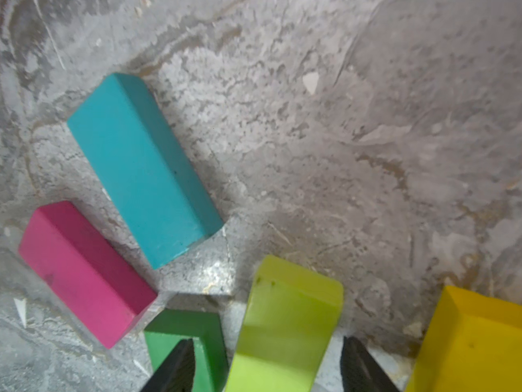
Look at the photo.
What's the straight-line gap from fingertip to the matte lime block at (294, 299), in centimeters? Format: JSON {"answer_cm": 2.4}
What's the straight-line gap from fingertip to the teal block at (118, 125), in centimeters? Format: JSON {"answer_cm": 9.2}
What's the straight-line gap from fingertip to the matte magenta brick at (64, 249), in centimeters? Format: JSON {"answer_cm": 9.6}
